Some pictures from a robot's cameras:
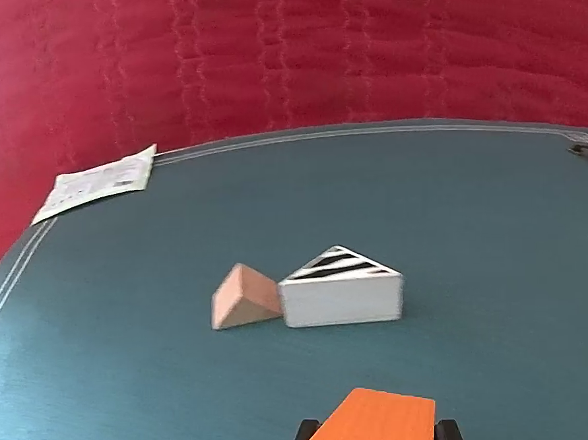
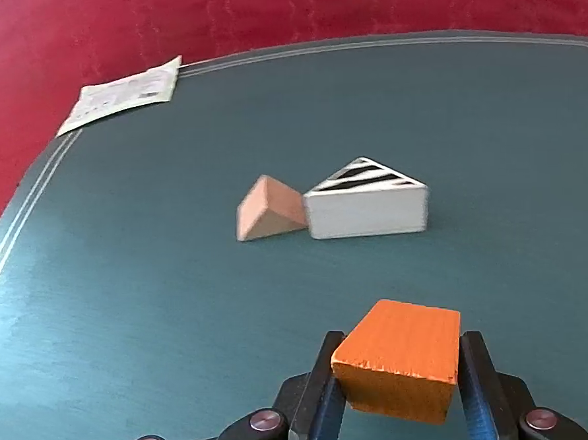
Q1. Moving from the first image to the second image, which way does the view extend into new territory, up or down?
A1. Down

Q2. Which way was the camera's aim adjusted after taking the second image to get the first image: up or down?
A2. Up

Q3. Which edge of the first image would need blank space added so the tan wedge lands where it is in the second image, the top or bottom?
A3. Bottom

